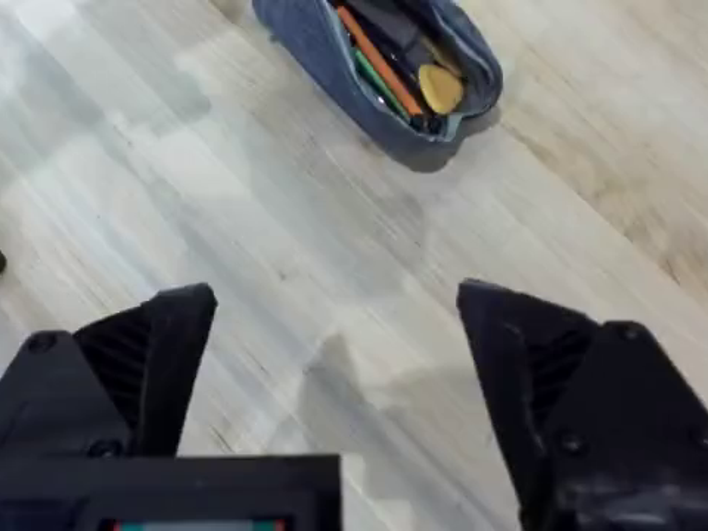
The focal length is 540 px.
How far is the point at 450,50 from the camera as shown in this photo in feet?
1.359

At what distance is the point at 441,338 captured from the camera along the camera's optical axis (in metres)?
0.423

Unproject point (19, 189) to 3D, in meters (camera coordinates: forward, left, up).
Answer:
(0.470, 0.299, 0.068)

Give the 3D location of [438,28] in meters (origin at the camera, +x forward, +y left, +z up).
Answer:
(0.398, -0.062, 0.175)

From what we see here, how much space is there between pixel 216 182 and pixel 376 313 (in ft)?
0.576

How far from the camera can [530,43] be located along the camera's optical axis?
0.445m

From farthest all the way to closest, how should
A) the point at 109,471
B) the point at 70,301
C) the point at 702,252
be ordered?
the point at 70,301 → the point at 702,252 → the point at 109,471

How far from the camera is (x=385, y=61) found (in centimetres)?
42.5

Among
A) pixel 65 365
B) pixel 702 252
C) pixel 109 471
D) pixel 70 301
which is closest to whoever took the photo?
pixel 109 471

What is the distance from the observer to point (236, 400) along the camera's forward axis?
1.413 ft

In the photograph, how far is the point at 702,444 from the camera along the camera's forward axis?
0.108 metres

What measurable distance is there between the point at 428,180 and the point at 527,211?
3.17 inches

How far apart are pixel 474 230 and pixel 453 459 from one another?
0.576ft

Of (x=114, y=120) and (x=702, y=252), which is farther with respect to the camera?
(x=114, y=120)

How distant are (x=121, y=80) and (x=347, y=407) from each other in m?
0.348

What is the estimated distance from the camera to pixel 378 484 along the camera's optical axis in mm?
414

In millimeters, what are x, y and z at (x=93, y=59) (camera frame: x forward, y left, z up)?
(479, 237, 188)

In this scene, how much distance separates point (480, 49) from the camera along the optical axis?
0.363m

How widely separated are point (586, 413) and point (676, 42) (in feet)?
1.418

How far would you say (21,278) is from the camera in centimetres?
46.0

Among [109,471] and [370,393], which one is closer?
[109,471]

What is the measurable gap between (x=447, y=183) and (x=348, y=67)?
0.403ft

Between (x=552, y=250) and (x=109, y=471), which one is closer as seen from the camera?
(x=109, y=471)
